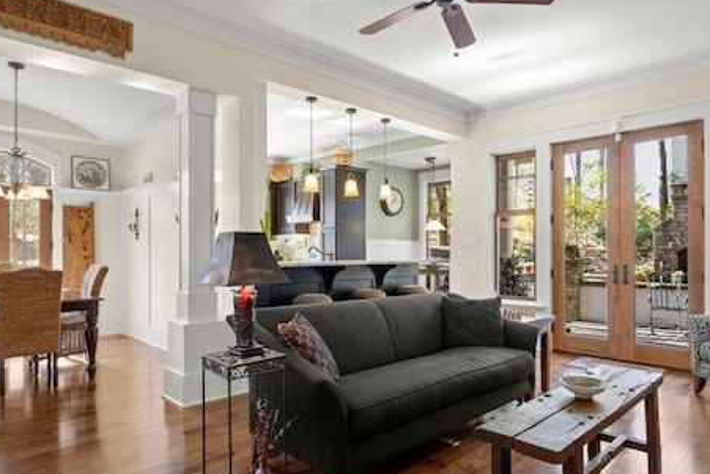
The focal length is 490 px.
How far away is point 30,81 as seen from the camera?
5.62m

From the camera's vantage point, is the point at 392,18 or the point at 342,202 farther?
the point at 342,202

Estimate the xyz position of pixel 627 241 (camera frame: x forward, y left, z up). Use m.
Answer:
(4.98, -2.90, -0.05)

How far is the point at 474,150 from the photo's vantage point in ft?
20.9

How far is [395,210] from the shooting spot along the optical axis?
921 cm

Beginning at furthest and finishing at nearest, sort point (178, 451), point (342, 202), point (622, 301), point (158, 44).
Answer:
1. point (342, 202)
2. point (622, 301)
3. point (158, 44)
4. point (178, 451)

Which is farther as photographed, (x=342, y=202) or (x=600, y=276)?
(x=342, y=202)

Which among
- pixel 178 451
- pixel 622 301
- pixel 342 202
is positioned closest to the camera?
pixel 178 451

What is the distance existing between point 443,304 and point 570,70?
2.93m

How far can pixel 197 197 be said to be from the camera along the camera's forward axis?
399 cm

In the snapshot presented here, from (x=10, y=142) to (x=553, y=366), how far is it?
714 centimetres

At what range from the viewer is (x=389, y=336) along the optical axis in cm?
331

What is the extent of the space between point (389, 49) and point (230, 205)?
6.68ft

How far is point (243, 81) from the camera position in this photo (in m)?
4.23

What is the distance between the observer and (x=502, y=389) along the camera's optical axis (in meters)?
3.21

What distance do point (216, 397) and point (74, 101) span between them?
4.26 metres

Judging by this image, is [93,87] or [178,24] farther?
[93,87]

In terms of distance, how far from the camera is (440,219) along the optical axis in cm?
932

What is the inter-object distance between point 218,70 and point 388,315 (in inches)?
96.3

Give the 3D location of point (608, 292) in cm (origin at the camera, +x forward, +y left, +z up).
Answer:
(517, -280, -61)

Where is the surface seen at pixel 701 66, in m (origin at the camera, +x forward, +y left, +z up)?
(4.50, -3.35, 1.64)

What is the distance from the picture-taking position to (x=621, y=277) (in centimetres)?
505

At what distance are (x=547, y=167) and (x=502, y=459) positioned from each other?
173 inches
